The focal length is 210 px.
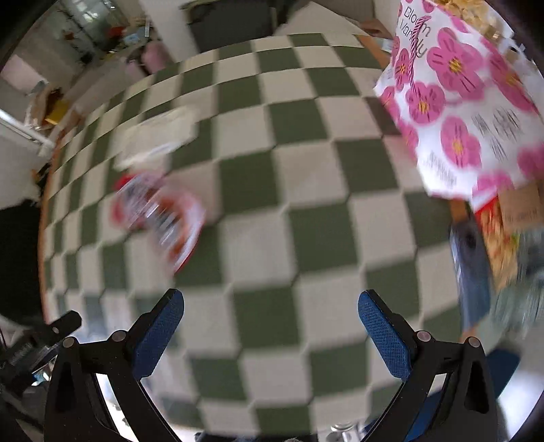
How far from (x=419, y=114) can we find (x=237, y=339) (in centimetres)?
34.2

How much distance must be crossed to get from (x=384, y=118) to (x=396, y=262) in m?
0.20

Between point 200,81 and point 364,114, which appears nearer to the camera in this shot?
point 364,114

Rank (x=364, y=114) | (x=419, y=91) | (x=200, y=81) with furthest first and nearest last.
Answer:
(x=200, y=81)
(x=364, y=114)
(x=419, y=91)

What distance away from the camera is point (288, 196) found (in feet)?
0.77

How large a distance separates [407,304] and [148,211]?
34.9 centimetres

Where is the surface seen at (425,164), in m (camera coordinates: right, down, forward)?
(0.200, -0.088, 0.205)

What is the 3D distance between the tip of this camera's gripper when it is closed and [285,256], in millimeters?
96

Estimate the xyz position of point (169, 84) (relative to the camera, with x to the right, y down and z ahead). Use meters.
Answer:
(-0.199, -0.290, 0.297)

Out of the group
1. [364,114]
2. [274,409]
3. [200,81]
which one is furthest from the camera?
[200,81]

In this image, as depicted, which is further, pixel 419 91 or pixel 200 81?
pixel 200 81

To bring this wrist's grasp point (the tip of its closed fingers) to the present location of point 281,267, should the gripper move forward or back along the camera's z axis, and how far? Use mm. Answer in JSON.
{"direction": "forward", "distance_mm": 93}

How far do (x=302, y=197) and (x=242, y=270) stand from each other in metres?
0.10

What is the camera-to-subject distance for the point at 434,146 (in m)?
0.18

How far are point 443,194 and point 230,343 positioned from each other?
0.33 m

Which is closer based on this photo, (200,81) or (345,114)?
(345,114)

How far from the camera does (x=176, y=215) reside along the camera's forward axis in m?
0.24

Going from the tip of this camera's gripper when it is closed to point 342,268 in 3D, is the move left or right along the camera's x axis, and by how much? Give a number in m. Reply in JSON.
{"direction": "right", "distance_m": 0.076}

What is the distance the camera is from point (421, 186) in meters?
0.22

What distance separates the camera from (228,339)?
0.21 metres

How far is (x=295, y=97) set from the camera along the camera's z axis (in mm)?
257

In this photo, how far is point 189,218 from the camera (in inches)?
9.25

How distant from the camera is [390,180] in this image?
0.22 meters

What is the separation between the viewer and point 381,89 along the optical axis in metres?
0.23

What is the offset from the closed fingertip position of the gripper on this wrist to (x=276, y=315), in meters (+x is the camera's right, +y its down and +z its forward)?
(0.005, 0.053, 0.085)

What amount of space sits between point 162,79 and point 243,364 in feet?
1.71

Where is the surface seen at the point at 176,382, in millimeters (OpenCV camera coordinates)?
(-128, 205, 209)
